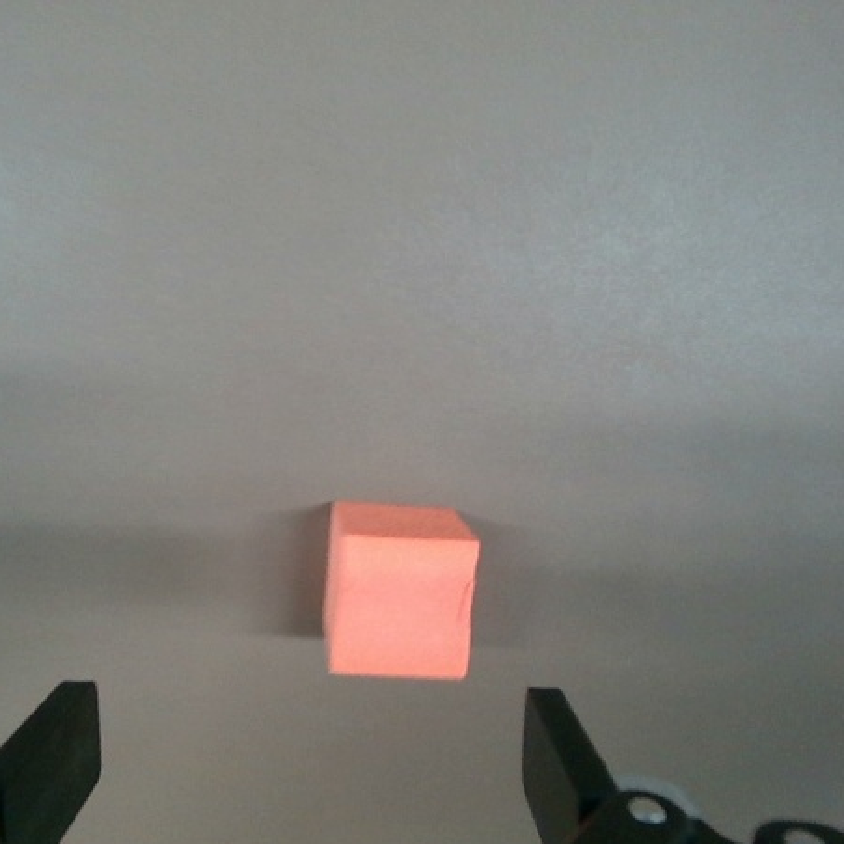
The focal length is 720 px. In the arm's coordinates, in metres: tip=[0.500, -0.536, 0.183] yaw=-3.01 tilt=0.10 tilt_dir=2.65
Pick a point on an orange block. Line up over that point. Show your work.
Orange block: pixel (399, 559)
Going straight down, the gripper lands at: (305, 524)
Offset right in the picture ≈ 0.039 m
Offset up in the picture ≈ -0.002 m
Picture right, in the arm's axes = (cos(yaw), sin(yaw)) = (cos(-3.01), sin(-3.01)) = (-0.991, -0.131)
Picture up, in the arm's axes = (-sin(yaw), cos(yaw)) = (0.131, -0.991)
Move = offset right × picture right + offset up × picture up = 0.039 × (-0.991, -0.131) + (-0.002) × (0.131, -0.991) = (-0.039, -0.003) m
Goal = tip + move = (0.500, -0.536) + (-0.039, -0.003) = (0.461, -0.539) m
Distance to move = √((-0.039)² + (-0.003)²) = 0.039 m
Lined up to begin with (within 0.02 m)? 0.039 ≥ 0.02, so no
